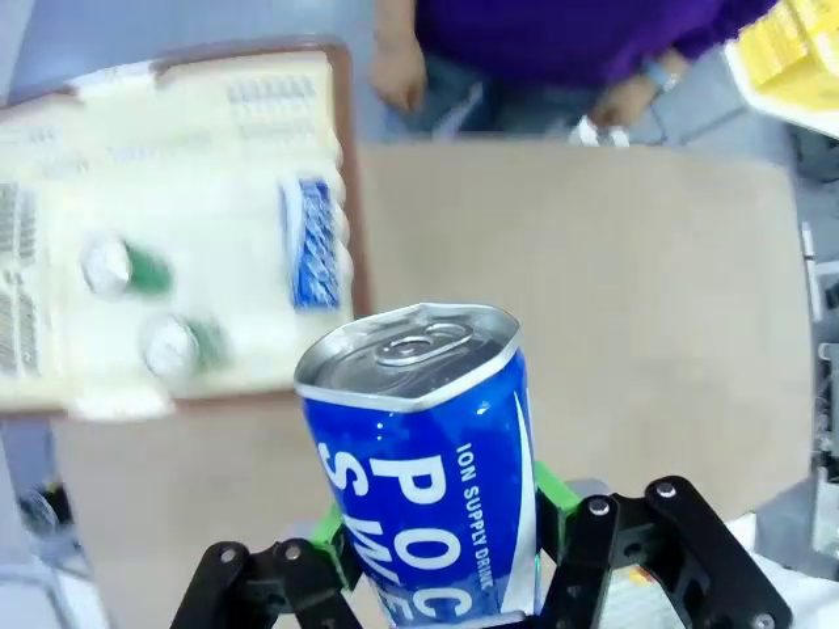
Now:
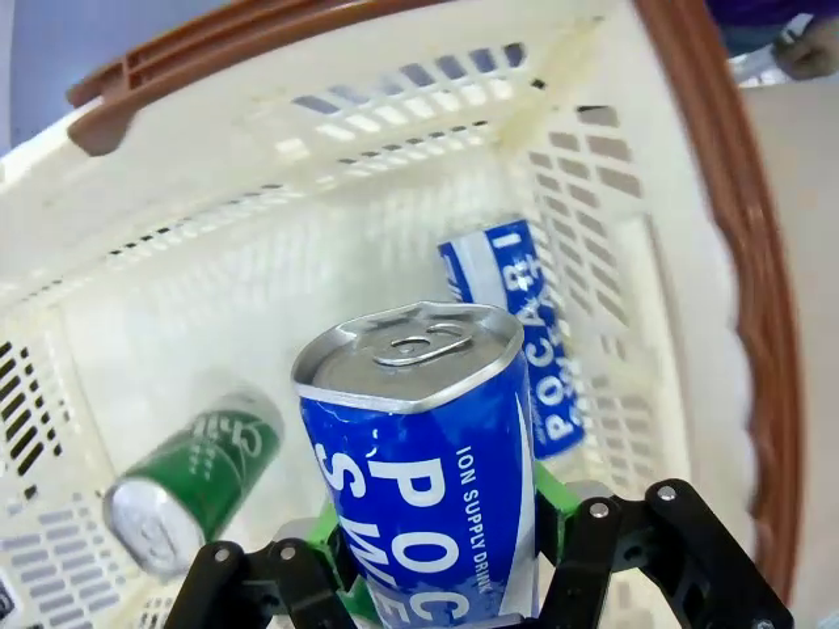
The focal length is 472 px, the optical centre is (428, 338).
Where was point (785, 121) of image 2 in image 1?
[540, 151]
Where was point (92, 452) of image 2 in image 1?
[47, 261]
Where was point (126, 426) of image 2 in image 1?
[76, 248]
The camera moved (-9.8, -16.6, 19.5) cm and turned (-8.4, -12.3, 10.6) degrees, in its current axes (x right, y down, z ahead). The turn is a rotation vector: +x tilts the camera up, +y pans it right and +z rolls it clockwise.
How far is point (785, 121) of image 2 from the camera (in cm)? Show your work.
Same point in image 1: (540, 151)
Lens distortion: too large to triangulate
Estimated depth ≈ 28.4 cm
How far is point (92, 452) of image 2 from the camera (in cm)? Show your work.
Same point in image 1: (47, 261)
Lens distortion: too large to triangulate
Estimated depth ≈ 28.6 cm
